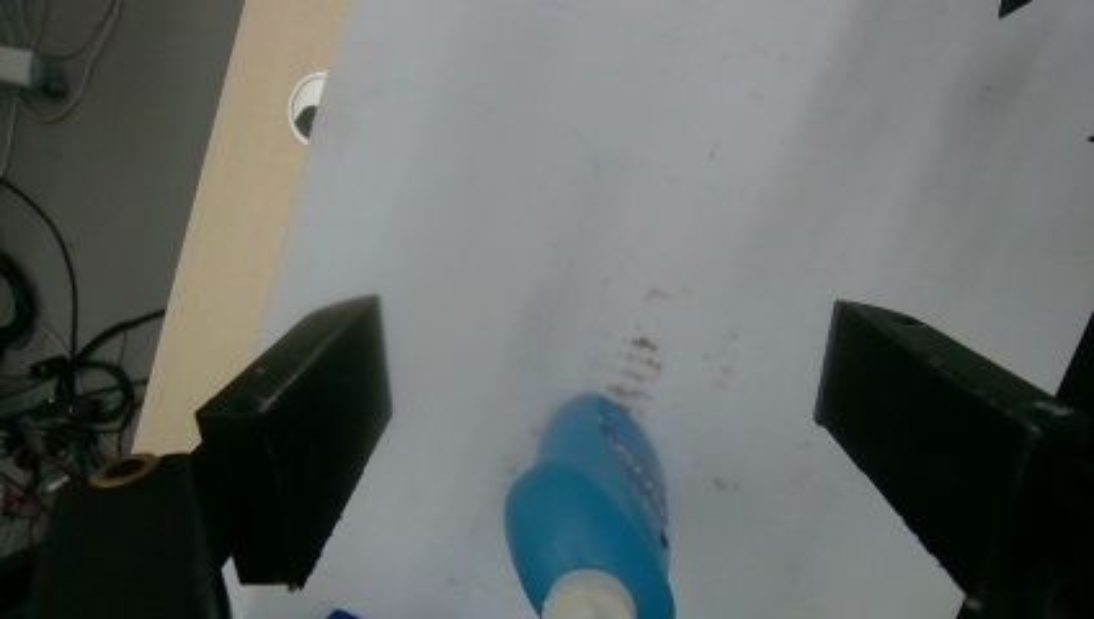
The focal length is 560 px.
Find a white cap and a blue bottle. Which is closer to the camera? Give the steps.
White cap: pixel (589, 597), depth ≈ 18.7 cm
Blue bottle: pixel (586, 514), depth ≈ 21.5 cm
Depths: 18.7 < 21.5
Closer to the camera: white cap
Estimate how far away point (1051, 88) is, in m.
0.322
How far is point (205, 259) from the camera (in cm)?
41.3
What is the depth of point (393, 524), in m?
0.399
